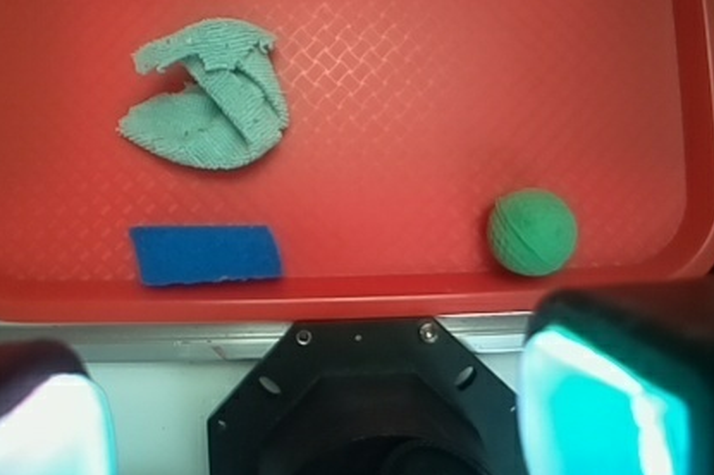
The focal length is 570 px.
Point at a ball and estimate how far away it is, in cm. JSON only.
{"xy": [534, 233], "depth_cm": 29.1}
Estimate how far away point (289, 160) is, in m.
0.315
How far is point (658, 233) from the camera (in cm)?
31.5
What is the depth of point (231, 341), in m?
0.315
